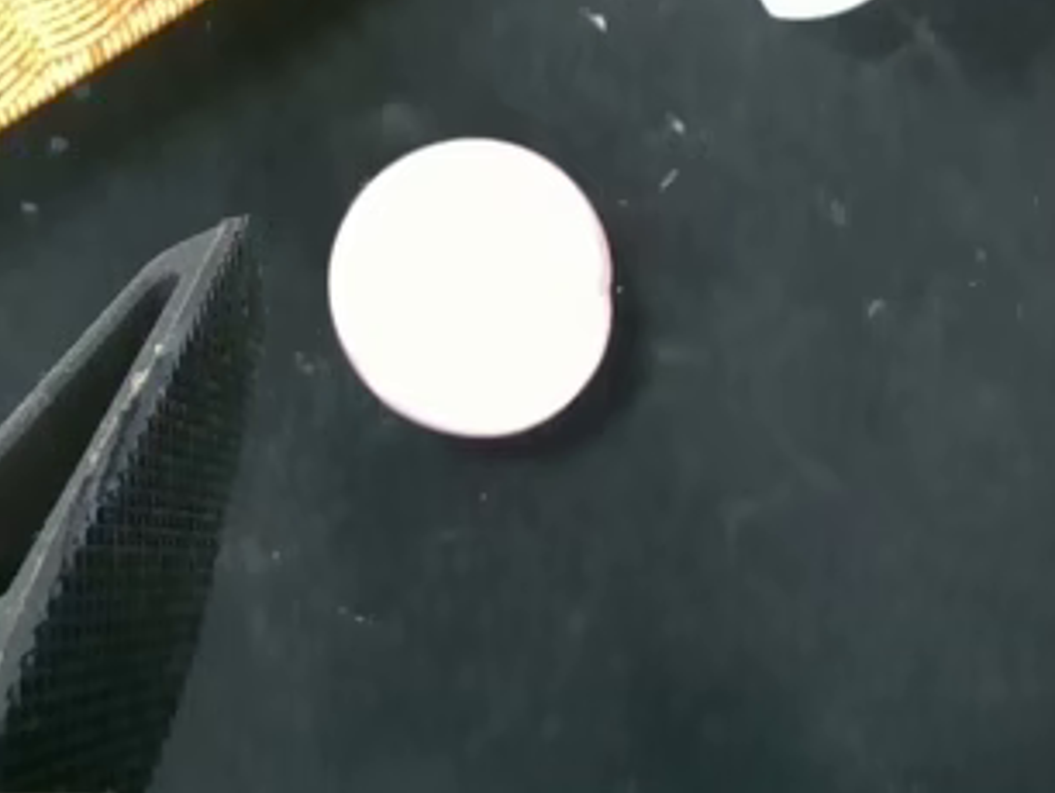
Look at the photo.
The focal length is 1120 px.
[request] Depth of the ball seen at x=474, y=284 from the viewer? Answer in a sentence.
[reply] It's about 0.250 metres away.
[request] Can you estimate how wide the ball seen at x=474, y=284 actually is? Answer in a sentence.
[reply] I'd say 0.065 metres.
